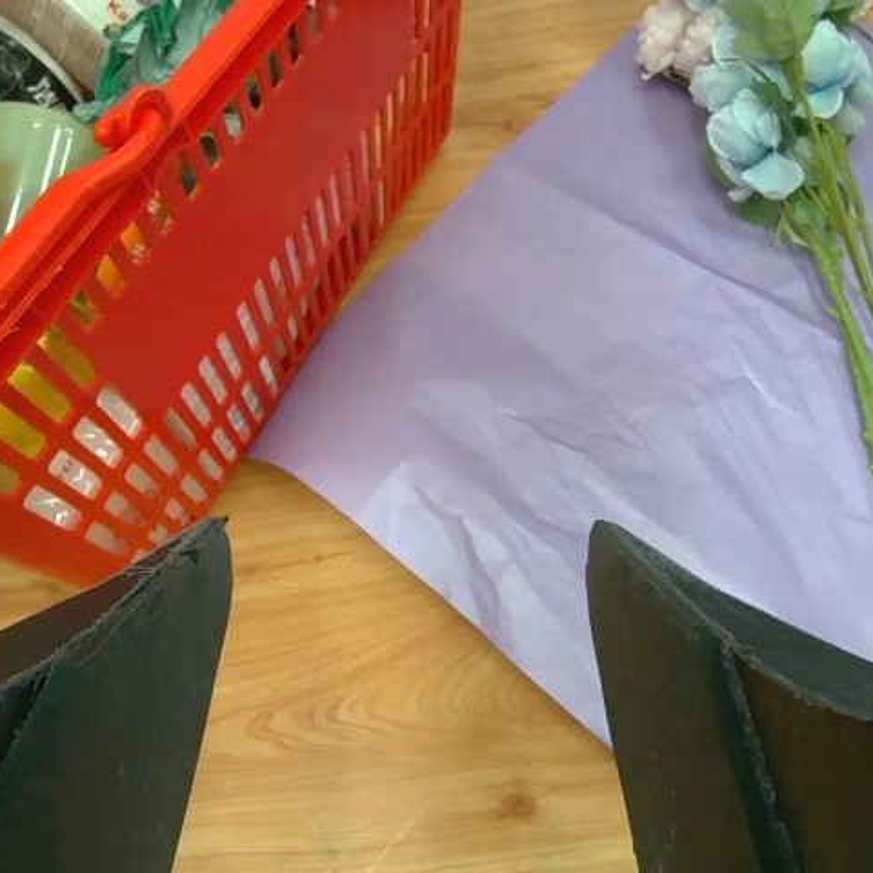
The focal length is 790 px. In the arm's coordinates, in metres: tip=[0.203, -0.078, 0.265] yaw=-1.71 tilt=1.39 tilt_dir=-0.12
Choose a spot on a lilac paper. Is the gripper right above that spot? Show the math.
Lilac paper: pixel (579, 371)
Spot straight below the gripper: (468, 736)
Gap right in the image: about 0.070 m
Gap up in the image: about 0.198 m
Image right, in the arm's axes = (cos(yaw), sin(yaw)) = (cos(-1.71), sin(-1.71)) = (-0.139, -0.990)
Image up, in the arm's axes = (-sin(yaw), cos(yaw)) = (0.990, -0.139)
Move = gap right * image right + gap up * image up = 0.070 * (-0.139, -0.990) + 0.198 * (0.990, -0.139) = (0.186, -0.097) m
New position = tip + move = (0.203, -0.078) + (0.186, -0.097) = (0.389, -0.175) m
Length of the move = sqrt(0.186^2 + (-0.097)^2) = 0.210 m
Lined up (within 0.02 m)? 0.210 >= 0.02, so no
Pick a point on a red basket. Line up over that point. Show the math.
Red basket: pixel (55, 428)
Spot straight below the gripper: (468, 736)
Gap right in the image: about -0.132 m
Gap up in the image: about 0.078 m
Image right, in the arm's axes = (cos(yaw), sin(yaw)) = (cos(-1.71), sin(-1.71)) = (-0.139, -0.990)
Image up, in the arm's axes = (-sin(yaw), cos(yaw)) = (0.990, -0.139)
Move = gap right * image right + gap up * image up = -0.132 * (-0.139, -0.990) + 0.078 * (0.990, -0.139) = (0.096, 0.120) m
New position = tip + move = (0.203, -0.078) + (0.096, 0.120) = (0.299, 0.042) m
Length of the move = sqrt(0.096^2 + 0.120^2) = 0.154 m
Lined up before the move (within 0.02 m)? 0.154 >= 0.02, so no
